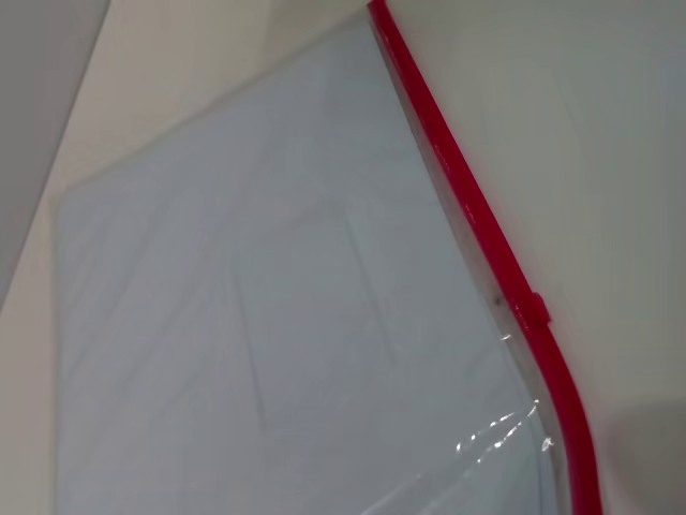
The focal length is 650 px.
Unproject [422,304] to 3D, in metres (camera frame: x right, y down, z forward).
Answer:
(0.034, 0.017, 0.253)

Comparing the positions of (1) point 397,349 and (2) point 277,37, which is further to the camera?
(2) point 277,37

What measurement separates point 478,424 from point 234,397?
106 mm

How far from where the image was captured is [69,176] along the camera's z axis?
1.378 ft

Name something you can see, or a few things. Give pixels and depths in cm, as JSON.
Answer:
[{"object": "zipper", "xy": [481, 235], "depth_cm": 25.4}]

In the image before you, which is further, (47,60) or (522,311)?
(47,60)

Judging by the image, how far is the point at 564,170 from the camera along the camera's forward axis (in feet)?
0.822

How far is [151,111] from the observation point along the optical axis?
1.343 feet

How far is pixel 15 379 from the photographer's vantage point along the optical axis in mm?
352

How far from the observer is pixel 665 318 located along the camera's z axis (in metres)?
0.210

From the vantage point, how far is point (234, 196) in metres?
0.334

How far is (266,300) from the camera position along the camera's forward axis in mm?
291

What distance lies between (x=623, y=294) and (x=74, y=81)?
399 mm

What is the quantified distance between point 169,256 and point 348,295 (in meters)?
0.112

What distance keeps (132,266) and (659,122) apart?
0.255m

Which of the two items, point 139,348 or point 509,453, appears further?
point 139,348

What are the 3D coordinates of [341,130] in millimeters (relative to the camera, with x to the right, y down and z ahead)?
(3, -64, 319)

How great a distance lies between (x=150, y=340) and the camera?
0.315 m
